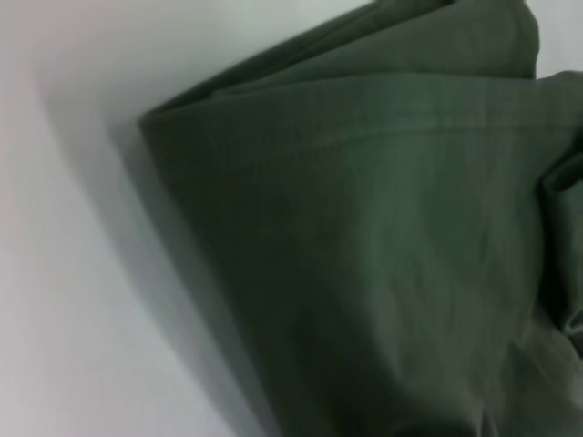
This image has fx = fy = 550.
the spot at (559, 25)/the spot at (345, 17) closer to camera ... spot at (345, 17)
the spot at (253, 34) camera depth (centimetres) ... 20
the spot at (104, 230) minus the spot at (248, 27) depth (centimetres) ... -4
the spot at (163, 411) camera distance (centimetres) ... 15
